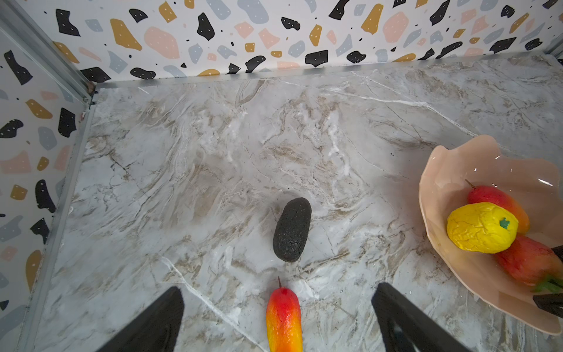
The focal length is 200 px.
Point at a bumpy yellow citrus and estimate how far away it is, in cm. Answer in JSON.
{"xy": [481, 224], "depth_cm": 27.1}
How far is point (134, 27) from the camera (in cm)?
36.3
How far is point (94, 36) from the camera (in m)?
0.365
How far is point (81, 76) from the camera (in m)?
0.417
